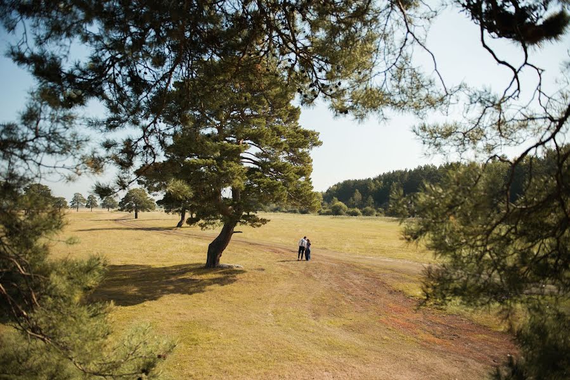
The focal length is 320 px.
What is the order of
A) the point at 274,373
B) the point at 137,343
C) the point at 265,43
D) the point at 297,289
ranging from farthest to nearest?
the point at 297,289 → the point at 274,373 → the point at 265,43 → the point at 137,343

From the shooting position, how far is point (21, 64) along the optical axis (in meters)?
3.57

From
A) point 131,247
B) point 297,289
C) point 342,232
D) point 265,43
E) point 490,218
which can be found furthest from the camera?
point 342,232

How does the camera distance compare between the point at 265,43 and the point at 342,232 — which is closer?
the point at 265,43

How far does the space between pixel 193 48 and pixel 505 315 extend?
5.33 meters

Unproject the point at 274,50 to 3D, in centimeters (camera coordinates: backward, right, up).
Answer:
(-579, -19, 256)

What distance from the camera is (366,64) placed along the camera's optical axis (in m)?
4.82

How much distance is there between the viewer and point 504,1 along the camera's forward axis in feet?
10.0

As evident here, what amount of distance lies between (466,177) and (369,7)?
305cm

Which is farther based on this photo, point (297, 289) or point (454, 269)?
point (297, 289)

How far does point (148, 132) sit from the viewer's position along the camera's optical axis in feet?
16.4

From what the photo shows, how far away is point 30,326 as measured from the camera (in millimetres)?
2672

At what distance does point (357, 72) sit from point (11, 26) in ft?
14.6

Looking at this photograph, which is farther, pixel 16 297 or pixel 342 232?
pixel 342 232

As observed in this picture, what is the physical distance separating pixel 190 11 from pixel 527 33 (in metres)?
4.06

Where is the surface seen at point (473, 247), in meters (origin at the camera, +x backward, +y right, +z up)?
(-2.66, 1.59, -0.49)

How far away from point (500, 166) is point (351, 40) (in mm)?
2832

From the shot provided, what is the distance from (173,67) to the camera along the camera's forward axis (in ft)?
16.2

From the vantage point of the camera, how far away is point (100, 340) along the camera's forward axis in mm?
3031

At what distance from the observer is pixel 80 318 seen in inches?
112

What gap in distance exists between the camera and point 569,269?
2.52 metres

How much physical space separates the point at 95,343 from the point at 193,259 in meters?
19.4

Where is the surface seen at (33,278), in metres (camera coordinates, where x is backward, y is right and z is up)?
(-2.72, -2.16, -0.76)
